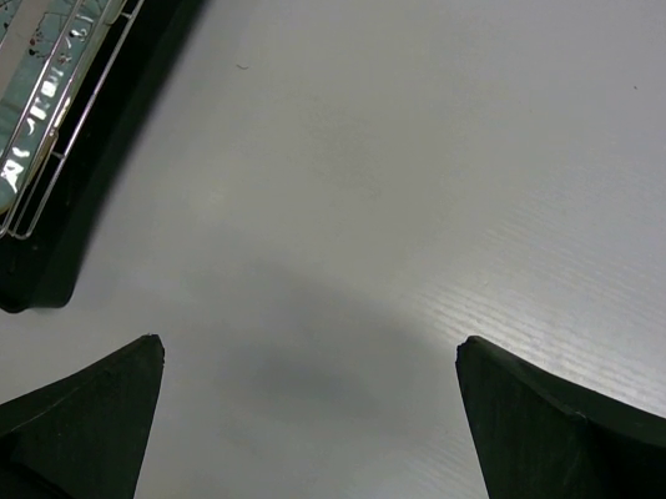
Question: How far away is the black tray seen at (33, 272) from the hand's fingertips?
A. 11.4 in B. 7.9 in
Answer: A

Question: Suppose you drive the end effector forward by 3.7 in. Would you still come up short of the dish rack seen at (3, 218)?
A. Yes B. No
Answer: A

Question: Does the dish rack seen at (3, 218) appear on the right-hand side relative to the gripper?
A. No B. Yes
Answer: A

